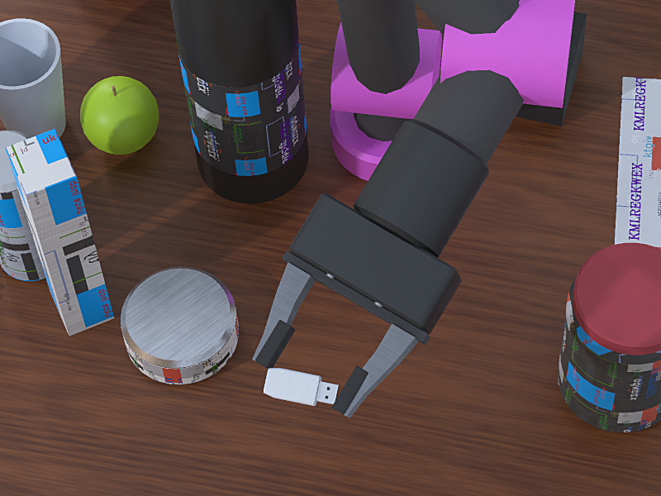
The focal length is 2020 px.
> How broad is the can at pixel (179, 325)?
0.08 m.
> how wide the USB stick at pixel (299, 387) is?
0.02 m.
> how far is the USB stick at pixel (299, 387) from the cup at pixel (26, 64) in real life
0.49 m.
